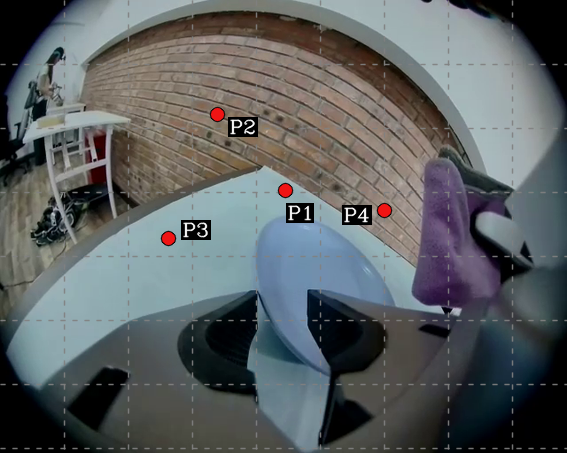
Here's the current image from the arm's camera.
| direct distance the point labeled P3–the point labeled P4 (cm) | 73.4 |
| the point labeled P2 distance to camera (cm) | 43.8 |
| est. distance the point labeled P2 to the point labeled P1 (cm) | 45.5 |
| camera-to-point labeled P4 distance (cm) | 53.7 |
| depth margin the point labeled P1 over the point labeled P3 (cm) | 32.7 |
